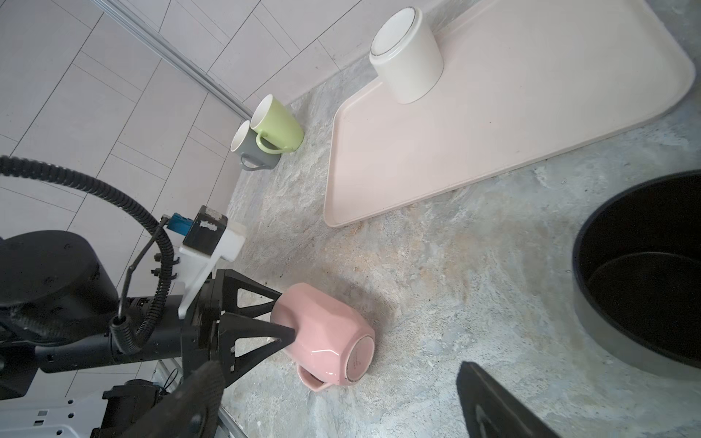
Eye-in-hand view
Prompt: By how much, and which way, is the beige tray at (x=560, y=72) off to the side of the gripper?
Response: Around 22.8 centimetres right.

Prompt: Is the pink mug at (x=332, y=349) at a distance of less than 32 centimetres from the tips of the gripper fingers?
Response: Yes.

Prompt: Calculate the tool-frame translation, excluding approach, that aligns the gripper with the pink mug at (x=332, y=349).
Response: Go 0.9 centimetres left and 12.1 centimetres down.

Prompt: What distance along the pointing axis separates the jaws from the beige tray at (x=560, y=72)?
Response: Estimated 23.7 centimetres.

